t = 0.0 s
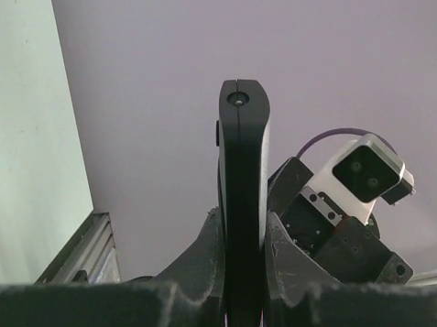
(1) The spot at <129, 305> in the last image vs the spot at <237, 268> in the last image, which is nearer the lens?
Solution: The spot at <129, 305> in the last image.
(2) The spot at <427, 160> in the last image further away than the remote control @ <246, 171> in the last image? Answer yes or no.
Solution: Yes.
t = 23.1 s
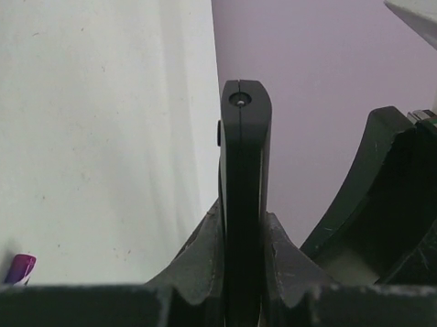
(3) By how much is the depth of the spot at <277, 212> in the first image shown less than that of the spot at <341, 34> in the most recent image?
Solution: 40.8 cm.
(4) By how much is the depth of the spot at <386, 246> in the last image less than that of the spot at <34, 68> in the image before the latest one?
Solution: 36.4 cm.
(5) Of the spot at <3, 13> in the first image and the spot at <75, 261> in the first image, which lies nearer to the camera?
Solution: The spot at <3, 13> in the first image.
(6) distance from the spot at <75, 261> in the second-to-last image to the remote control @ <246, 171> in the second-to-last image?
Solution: 57.1 cm.
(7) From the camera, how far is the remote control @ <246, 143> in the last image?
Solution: 9.2 cm.
